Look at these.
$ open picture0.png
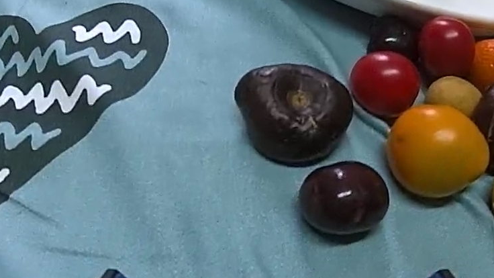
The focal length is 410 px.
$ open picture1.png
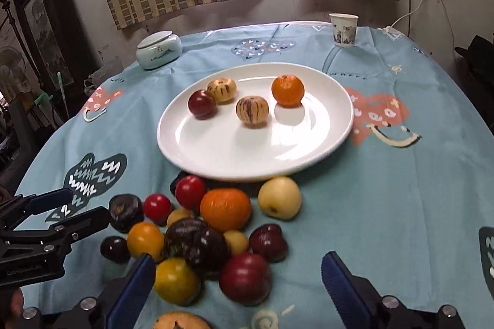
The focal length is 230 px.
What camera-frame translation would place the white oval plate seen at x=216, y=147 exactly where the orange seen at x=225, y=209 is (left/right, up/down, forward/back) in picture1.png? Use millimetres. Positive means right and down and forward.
[16, 70, -89]
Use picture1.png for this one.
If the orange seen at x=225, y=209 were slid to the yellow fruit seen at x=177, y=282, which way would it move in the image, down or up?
down
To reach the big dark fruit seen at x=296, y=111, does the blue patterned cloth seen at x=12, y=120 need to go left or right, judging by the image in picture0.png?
right
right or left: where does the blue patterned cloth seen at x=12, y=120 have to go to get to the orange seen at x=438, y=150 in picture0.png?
right
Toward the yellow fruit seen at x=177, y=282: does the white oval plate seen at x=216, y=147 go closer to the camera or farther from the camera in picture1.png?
closer
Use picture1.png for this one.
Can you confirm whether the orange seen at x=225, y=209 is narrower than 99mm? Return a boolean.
True
